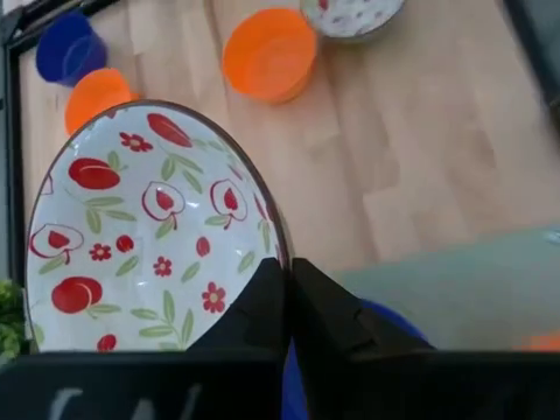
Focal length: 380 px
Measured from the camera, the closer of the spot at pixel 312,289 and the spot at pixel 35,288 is the spot at pixel 312,289.
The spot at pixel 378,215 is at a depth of 43 centimeters.
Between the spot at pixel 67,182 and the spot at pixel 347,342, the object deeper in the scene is the spot at pixel 67,182.
